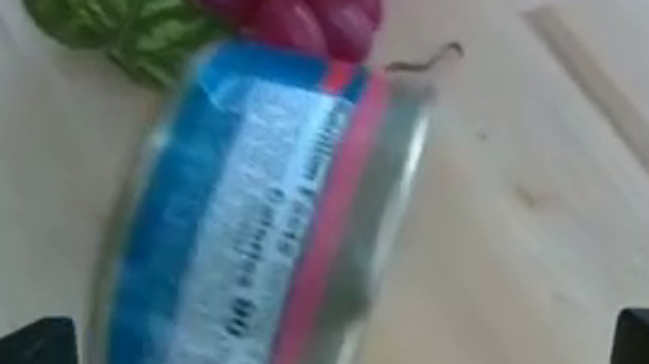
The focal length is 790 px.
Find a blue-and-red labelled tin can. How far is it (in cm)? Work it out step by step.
Pixel: (249, 254)
Endpoints: (120, 199), (381, 286)
Size in pixels = √((381 - 120)² + (286 - 199)²) = 275 px
Physical size ≈ 4.4 cm
Depth = focal length · physical size / size in pixels = 790 · 4.4 / 275 = 12.6 cm
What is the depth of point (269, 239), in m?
0.122
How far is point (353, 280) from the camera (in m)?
0.121
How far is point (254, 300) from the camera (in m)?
0.122
